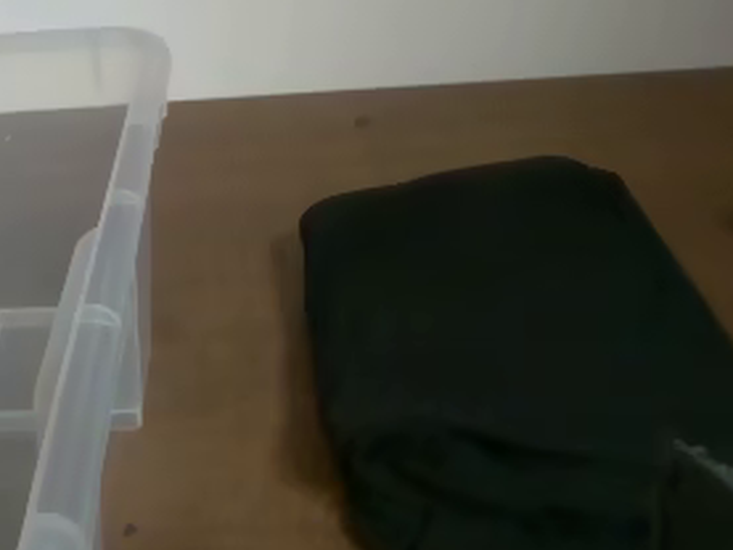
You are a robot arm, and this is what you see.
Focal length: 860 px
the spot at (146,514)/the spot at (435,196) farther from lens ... The spot at (435,196).
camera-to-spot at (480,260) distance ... 38.5 cm.
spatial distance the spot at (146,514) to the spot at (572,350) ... 16.7 cm.
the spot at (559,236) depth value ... 40.3 cm.
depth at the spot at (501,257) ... 38.7 cm.
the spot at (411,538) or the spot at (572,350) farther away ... The spot at (572,350).
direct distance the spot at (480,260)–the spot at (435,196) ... 5.1 cm.
